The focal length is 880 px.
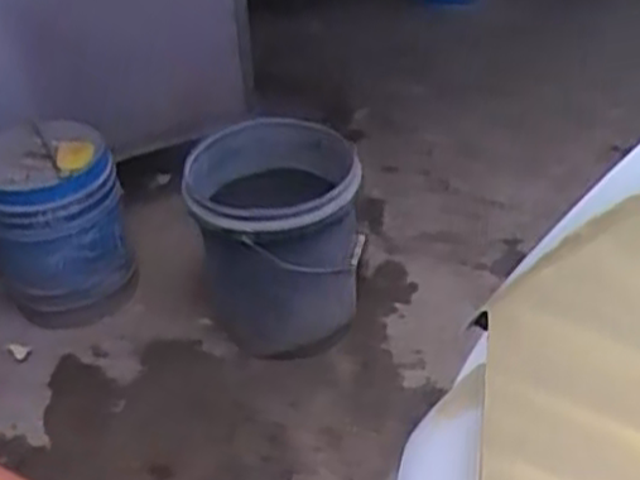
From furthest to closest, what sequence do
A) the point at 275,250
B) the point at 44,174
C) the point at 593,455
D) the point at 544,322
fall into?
the point at 44,174 > the point at 275,250 > the point at 544,322 > the point at 593,455

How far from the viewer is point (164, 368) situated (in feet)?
5.029

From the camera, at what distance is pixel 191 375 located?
1.493 m

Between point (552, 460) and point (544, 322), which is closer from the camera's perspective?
point (552, 460)

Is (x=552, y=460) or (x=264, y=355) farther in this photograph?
(x=264, y=355)

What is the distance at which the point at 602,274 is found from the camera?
57.6cm

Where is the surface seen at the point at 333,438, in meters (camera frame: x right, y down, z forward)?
(0.022, 0.316, 1.395)

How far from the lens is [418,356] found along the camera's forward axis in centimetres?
148.9

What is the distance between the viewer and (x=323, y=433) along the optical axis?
55.39 inches

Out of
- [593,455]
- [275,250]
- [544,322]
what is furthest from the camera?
[275,250]

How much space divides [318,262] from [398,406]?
303mm

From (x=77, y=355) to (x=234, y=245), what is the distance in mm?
433

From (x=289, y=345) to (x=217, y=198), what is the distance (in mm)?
303

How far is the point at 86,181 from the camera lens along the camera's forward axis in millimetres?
1496

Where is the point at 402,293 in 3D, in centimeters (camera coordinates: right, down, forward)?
(14.8, 9.7, 158.5)

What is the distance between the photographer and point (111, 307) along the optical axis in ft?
5.157

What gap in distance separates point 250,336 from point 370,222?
309 mm

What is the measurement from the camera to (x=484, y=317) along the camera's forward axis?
632 mm

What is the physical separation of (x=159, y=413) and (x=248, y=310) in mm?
256

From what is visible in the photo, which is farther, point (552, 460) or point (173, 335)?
point (173, 335)

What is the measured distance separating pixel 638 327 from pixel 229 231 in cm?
85.6

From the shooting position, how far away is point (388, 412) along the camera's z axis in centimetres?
148.7

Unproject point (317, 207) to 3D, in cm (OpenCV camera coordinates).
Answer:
(-0.4, -4.7, 127.7)
